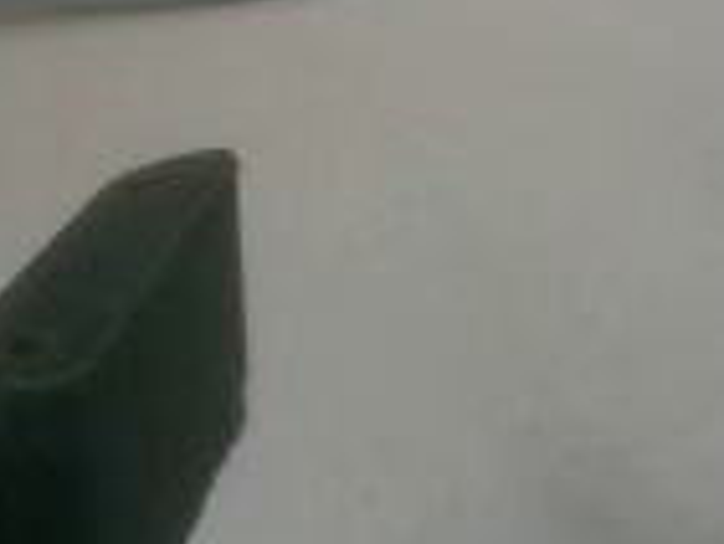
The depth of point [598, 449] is 16.6 centimetres.
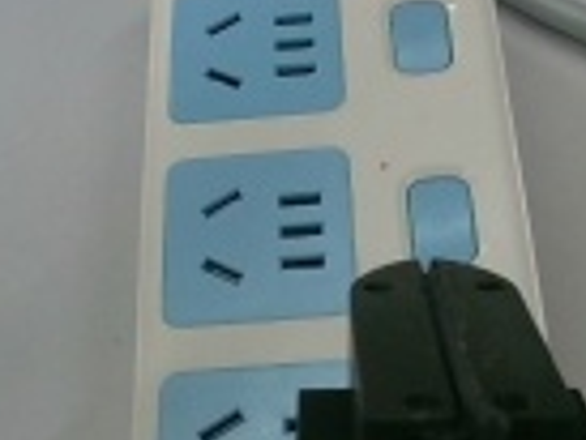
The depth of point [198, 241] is 17.2 centimetres.
